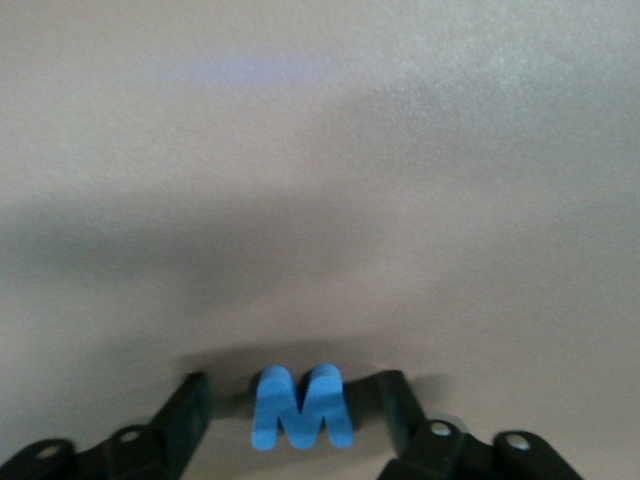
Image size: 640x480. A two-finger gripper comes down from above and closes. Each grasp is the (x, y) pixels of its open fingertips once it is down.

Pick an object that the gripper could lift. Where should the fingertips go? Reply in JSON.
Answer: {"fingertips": [[226, 407], [378, 402]]}

